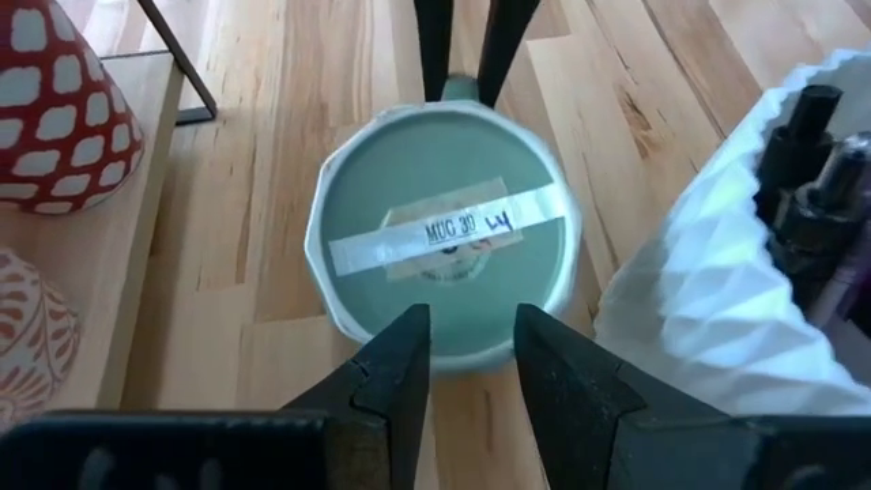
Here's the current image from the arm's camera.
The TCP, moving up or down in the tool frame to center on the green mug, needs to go 1.9 cm up.
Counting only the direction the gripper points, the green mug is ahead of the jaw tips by 1.7 cm.
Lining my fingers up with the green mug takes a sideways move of 0.9 cm left.
